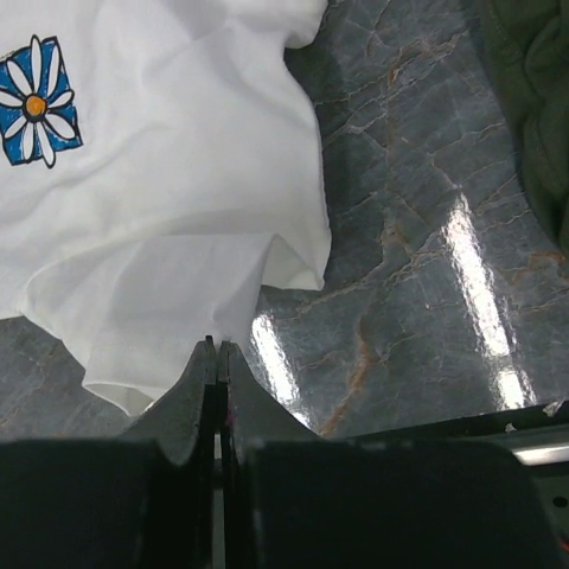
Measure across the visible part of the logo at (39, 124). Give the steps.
True size ~ 8.0 cm
Opposite edges: (20, 49), (50, 167)
Size in the image = sqrt((50 - 20)**2 + (167 - 49)**2) = 122 px
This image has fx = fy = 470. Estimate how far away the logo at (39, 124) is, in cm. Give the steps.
Distance from the camera = focal length * true size / size in the image = 470 * 8.0 / 122 = 30.8 cm
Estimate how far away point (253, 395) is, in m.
0.097
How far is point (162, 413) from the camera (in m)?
0.088
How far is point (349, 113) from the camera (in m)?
0.247
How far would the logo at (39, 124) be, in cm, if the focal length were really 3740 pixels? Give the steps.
Distance from the camera = focal length * true size / size in the image = 3740 * 8.0 / 122 = 245.2 cm
